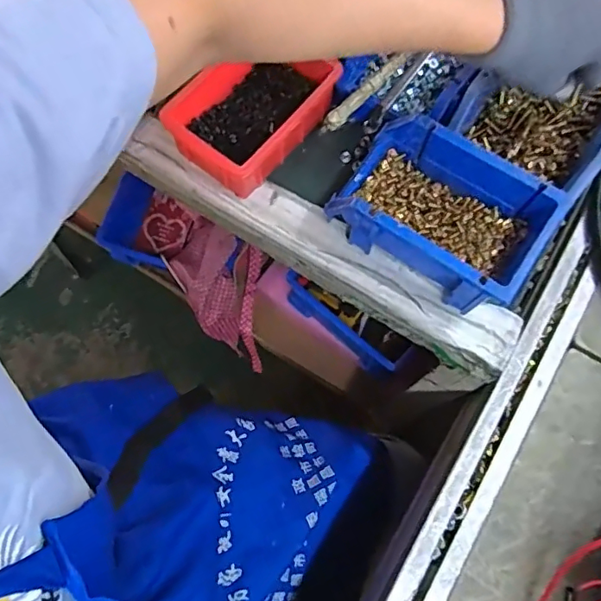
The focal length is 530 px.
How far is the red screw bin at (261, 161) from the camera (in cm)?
48.2
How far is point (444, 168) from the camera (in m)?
0.406
